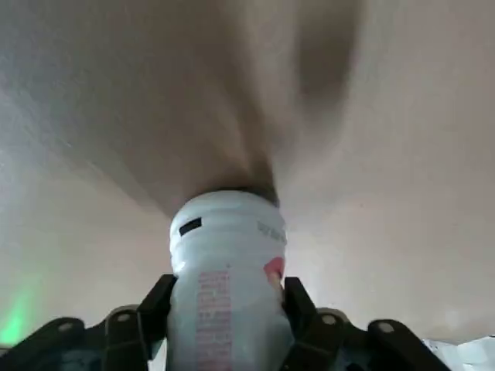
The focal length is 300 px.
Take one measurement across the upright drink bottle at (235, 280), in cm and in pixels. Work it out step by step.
Actual size: about 4.4 cm
Edges: (177, 280), (281, 280)
Size in the image = 281 - 177 = 104 px
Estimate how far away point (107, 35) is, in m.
0.086
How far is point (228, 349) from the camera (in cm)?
10.1
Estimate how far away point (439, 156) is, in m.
0.140
